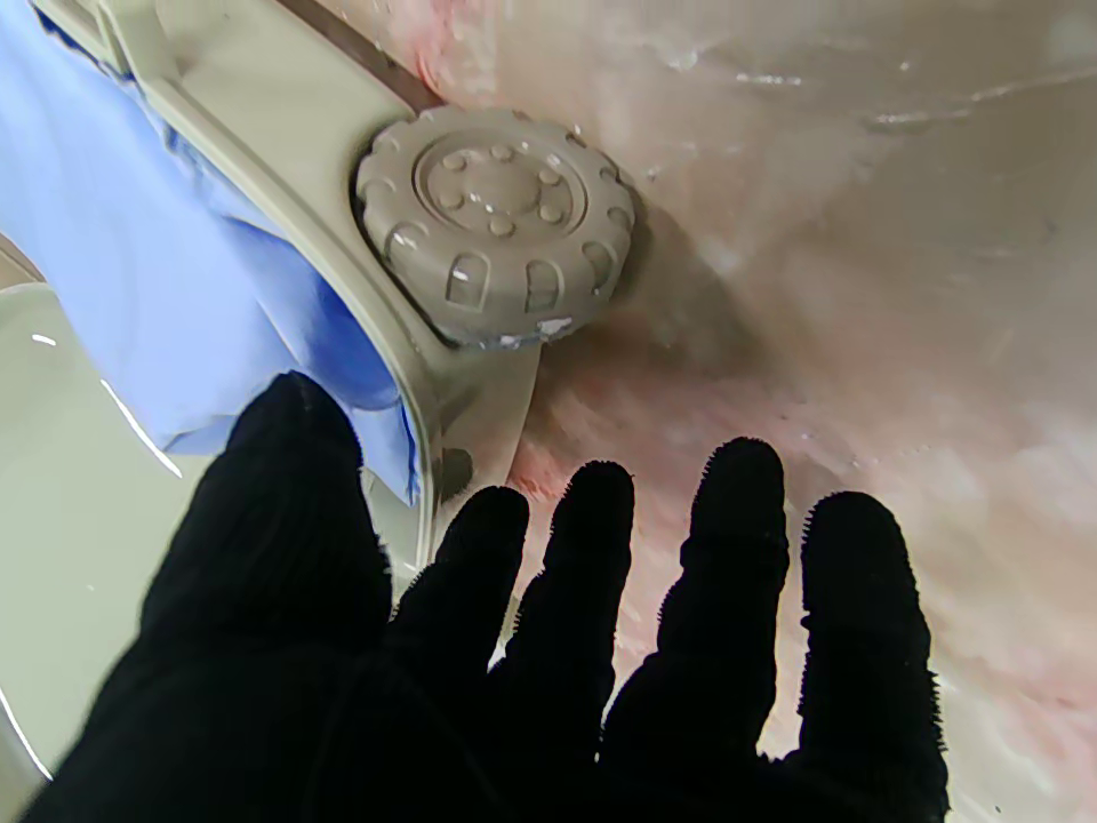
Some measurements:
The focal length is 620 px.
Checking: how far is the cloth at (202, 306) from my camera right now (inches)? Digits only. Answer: 5.5
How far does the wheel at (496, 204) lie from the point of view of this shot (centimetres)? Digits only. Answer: 12.1
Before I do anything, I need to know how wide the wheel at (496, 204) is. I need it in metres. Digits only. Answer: 0.053
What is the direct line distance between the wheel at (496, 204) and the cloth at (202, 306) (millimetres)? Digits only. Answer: 70
